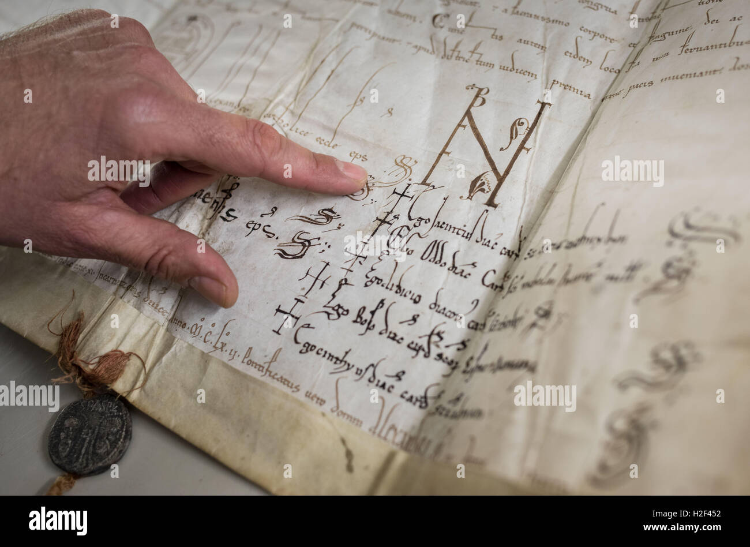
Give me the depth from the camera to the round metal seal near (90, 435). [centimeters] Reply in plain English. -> Its depth is about 25.6 cm.
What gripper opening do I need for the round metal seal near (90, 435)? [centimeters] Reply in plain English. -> The round metal seal near (90, 435): about 3.6 cm.
